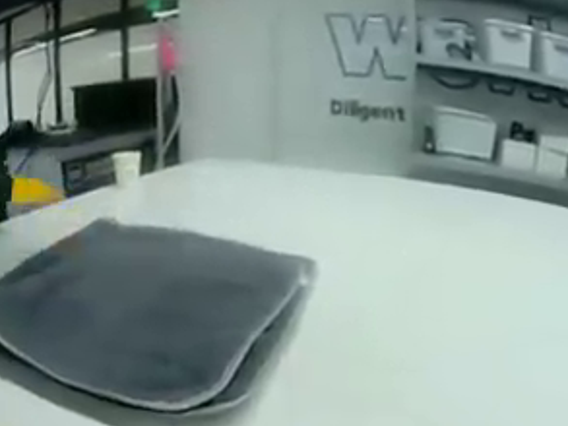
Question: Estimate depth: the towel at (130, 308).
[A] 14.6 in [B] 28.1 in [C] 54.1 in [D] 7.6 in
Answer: [A] 14.6 in

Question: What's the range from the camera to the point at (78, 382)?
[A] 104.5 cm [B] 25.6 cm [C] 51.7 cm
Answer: [B] 25.6 cm

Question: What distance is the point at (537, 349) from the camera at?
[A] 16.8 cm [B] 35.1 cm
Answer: [B] 35.1 cm

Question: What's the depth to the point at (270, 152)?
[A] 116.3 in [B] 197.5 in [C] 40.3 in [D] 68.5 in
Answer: [A] 116.3 in

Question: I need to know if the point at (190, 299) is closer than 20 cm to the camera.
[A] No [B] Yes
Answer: [A] No

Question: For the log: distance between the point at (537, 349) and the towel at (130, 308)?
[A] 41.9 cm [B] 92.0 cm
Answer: [A] 41.9 cm

